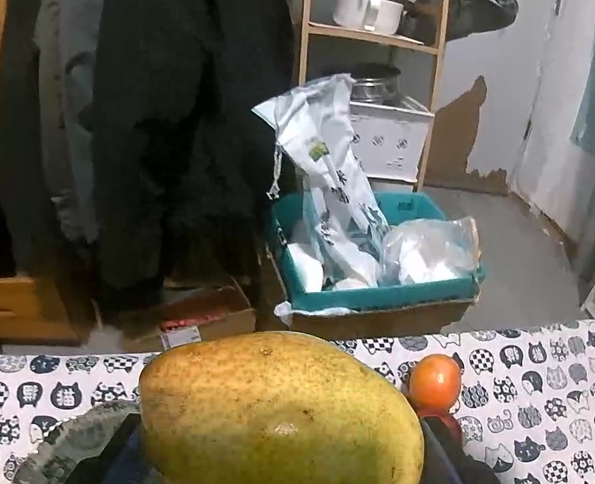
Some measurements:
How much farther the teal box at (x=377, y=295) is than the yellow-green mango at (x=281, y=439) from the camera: 521 millimetres.
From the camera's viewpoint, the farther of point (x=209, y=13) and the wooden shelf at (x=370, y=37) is the wooden shelf at (x=370, y=37).
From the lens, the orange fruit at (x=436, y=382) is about 375 millimetres away.
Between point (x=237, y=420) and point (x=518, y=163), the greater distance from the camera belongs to point (x=518, y=163).
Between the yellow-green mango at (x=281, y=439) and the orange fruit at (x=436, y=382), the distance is 347 millimetres.
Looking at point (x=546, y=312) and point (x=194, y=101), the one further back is point (x=546, y=312).
